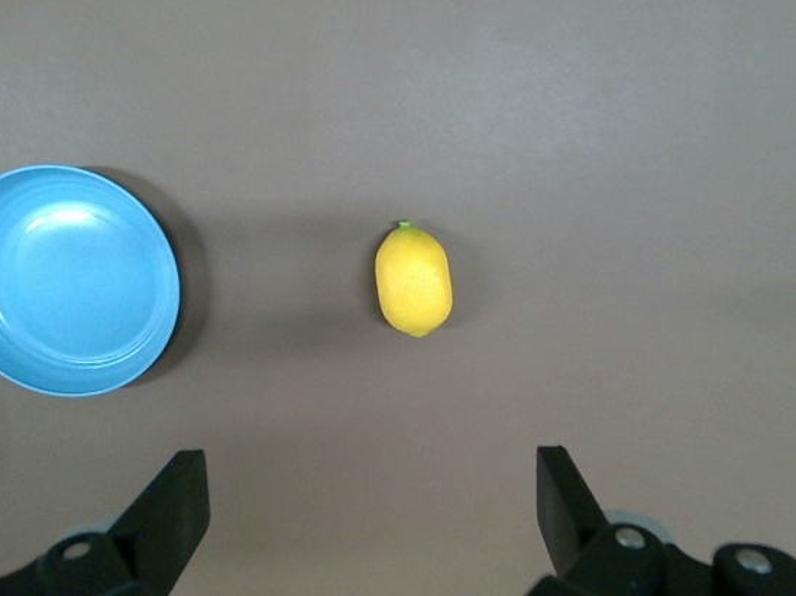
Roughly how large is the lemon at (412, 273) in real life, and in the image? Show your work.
Actual span ≈ 9.5 cm
Edges: (405, 221), (421, 336)
Span in pixels = √((421 - 405)² + (336 - 221)²) = 116 px
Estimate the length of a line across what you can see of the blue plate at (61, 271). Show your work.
Actual span ≈ 19.8 cm
Edges: (61, 167), (61, 395)
Span in pixels = 395 - 167 = 228 px
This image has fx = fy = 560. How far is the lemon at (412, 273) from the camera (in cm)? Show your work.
Depth = focal length · actual span / span in pixels = 560 · 9.5 / 116 = 45.9 cm
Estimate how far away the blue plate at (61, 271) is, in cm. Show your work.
Depth = focal length · actual span / span in pixels = 560 · 19.8 / 228 = 48.6 cm
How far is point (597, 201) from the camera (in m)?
0.472
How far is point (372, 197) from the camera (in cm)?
47.4
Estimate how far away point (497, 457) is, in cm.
51.2
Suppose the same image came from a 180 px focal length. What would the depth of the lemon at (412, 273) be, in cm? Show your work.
Depth = focal length · actual span / span in pixels = 180 · 9.5 / 116 = 14.7 cm
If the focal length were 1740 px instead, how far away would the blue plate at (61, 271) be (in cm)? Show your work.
Depth = focal length · actual span / span in pixels = 1740 · 19.8 / 228 = 151.1 cm
